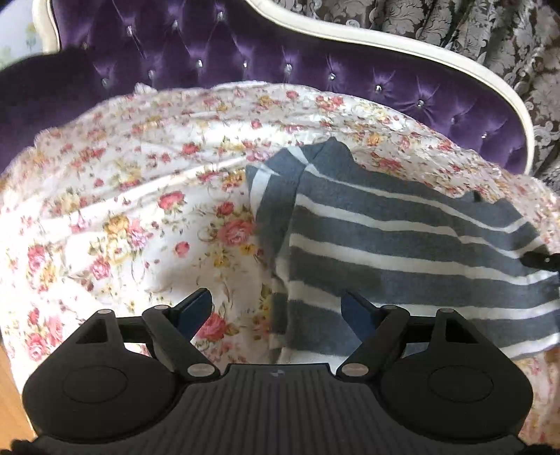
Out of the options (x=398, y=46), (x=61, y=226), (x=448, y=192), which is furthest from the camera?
(x=398, y=46)

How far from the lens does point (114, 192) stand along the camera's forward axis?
22.6 centimetres

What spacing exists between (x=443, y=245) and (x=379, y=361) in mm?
179

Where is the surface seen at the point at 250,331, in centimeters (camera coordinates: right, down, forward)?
(-1.8, 6.5, 16.5)

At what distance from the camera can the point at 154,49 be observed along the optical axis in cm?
40.2

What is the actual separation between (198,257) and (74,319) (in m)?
0.119

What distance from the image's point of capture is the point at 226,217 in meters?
0.217

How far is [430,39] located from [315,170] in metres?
0.484

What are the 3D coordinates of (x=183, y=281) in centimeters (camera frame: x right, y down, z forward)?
(-6.9, 3.5, 18.0)

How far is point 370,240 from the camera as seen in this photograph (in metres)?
0.198

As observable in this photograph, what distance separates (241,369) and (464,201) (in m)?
0.360

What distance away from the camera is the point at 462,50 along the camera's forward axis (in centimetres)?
34.7

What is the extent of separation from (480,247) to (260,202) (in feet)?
0.721

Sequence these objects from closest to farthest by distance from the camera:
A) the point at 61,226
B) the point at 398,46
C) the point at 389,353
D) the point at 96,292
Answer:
the point at 389,353 → the point at 96,292 → the point at 61,226 → the point at 398,46

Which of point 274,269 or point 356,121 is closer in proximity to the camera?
point 274,269

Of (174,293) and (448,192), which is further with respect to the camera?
(448,192)

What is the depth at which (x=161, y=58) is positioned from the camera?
0.421 metres

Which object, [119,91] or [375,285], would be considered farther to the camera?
[119,91]

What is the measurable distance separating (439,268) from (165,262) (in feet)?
0.724

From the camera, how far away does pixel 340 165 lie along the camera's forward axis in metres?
0.253

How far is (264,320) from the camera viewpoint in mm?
170

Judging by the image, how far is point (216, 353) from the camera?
0.155m

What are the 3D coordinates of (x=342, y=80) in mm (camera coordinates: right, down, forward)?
(132, -309, 451)
